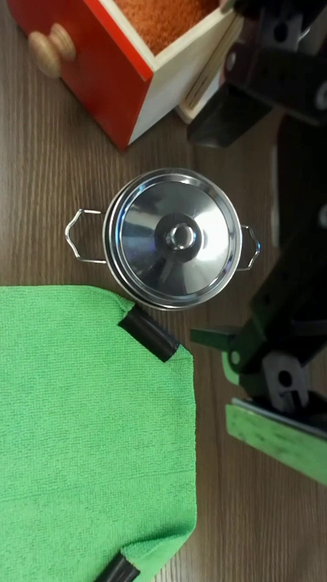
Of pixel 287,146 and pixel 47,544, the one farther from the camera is pixel 47,544.
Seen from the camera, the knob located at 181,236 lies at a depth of 245 mm.
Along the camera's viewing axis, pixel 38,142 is 251 mm out.
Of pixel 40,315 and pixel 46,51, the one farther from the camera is pixel 40,315.
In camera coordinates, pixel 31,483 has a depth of 245 mm.
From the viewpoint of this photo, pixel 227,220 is 250 mm away.
